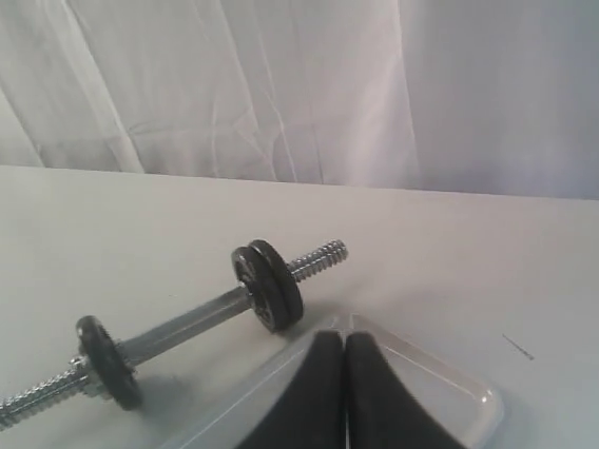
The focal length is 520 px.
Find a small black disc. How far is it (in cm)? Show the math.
Position in the image: (116, 374)
Edges: (79, 321), (137, 406)
Size in pixels = √((137 − 79)² + (406 − 321)²) = 103 px
Actual size ≈ 8.5 cm
Distance from the camera = focal length × actual size ÷ size in pixels = 520 × 8.5 ÷ 103 = 42.9 cm
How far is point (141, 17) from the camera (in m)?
0.749
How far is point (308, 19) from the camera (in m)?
0.663
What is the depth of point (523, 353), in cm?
47.0
